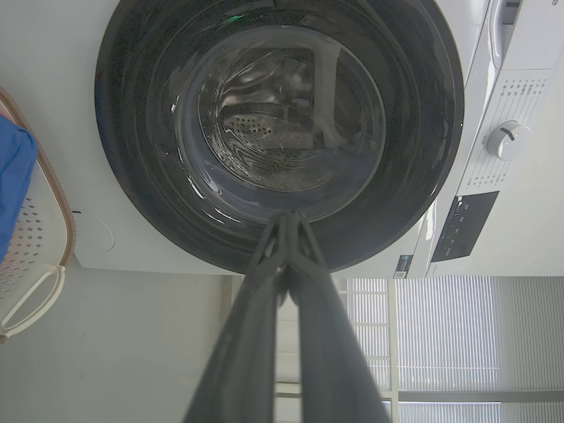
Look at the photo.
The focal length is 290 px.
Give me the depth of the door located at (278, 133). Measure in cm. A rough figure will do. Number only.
47
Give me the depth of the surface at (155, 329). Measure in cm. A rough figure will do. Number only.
103
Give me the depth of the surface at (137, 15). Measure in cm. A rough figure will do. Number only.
32
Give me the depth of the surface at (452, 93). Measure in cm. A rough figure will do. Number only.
34
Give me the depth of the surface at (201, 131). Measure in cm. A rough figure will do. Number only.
47
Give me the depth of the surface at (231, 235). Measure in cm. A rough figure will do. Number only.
50
